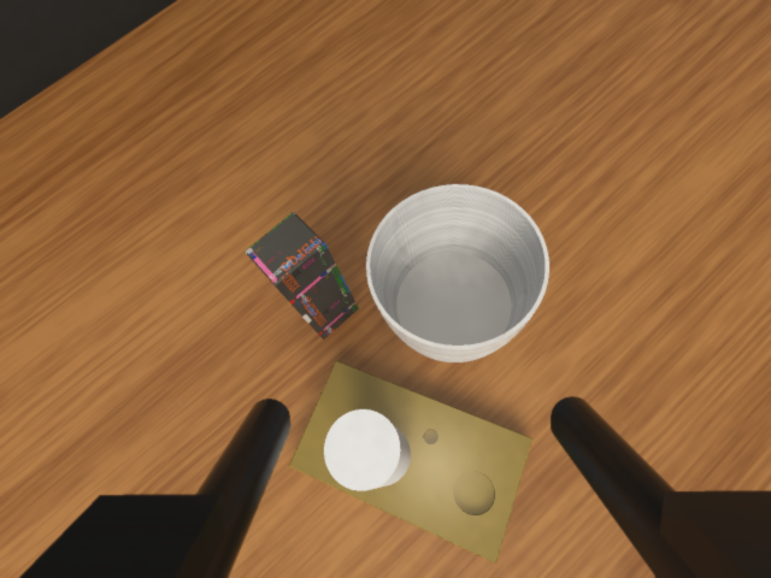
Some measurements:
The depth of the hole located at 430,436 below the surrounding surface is 0.3 cm.
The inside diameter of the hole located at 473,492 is 2.0 cm.
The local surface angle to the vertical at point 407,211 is 2 degrees.
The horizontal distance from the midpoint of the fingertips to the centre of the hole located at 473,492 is 3.2 cm.
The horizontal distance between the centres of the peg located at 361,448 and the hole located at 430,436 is 2.7 cm.
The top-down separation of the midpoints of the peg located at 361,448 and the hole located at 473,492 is 5.0 cm.
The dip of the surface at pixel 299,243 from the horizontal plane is 0 degrees.
